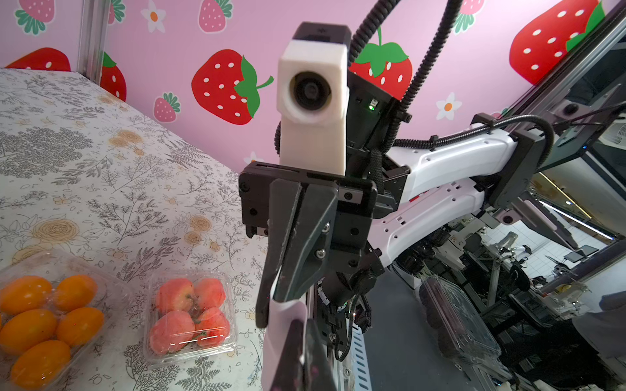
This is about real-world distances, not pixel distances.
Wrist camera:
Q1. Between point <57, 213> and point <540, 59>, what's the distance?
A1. 922 mm

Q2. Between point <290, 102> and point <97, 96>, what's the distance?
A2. 675 mm

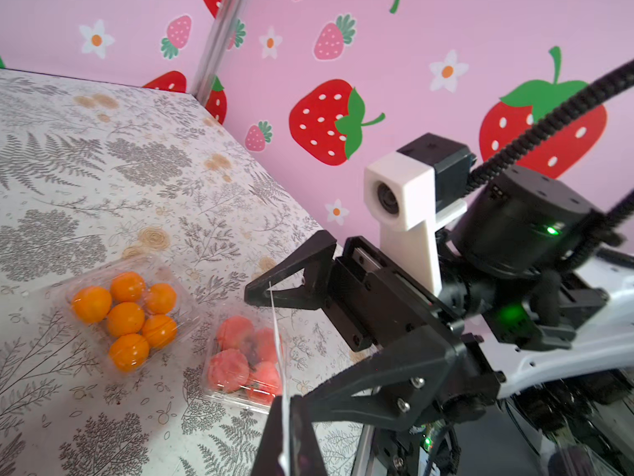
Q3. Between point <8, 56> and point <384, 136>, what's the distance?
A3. 660 mm

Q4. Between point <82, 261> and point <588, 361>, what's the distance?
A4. 527 mm

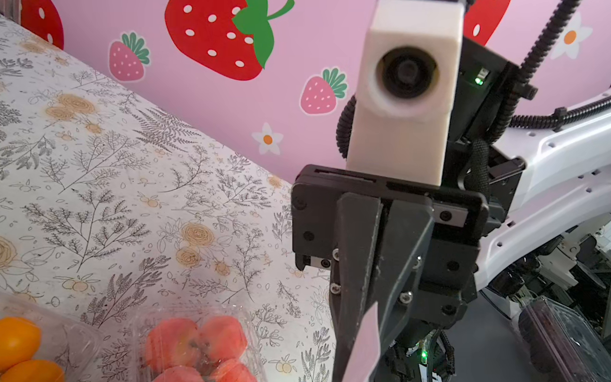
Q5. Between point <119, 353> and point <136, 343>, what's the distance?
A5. 14 mm

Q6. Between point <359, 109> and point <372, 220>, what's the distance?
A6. 51 mm

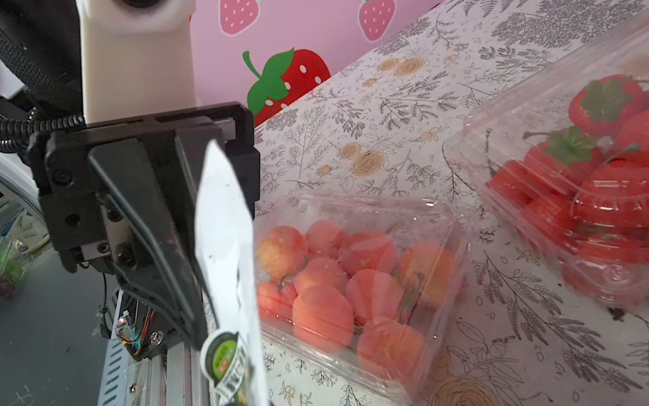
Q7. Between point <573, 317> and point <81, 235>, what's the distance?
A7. 292 mm

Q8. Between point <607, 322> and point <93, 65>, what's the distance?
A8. 313 mm

